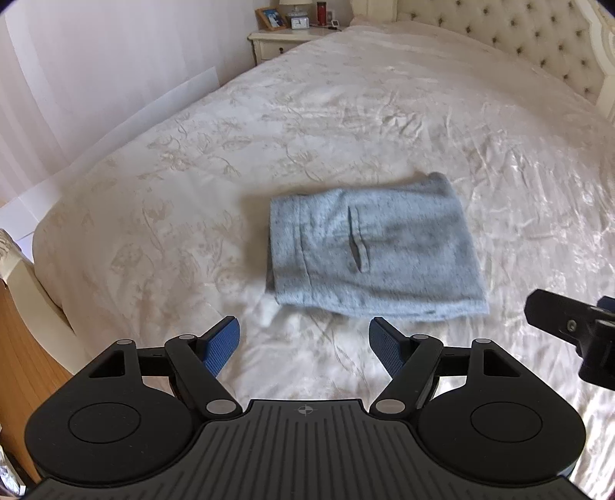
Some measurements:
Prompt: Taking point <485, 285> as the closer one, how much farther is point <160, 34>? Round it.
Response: about 17 inches

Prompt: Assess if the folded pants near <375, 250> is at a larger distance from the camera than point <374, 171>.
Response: no

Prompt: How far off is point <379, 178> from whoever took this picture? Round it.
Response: about 18 inches

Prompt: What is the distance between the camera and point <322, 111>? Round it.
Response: about 22 inches

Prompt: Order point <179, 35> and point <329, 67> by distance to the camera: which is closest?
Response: point <329, 67>

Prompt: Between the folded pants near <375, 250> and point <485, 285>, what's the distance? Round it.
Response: about 7 inches

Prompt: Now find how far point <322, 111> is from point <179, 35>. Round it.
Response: about 35 inches

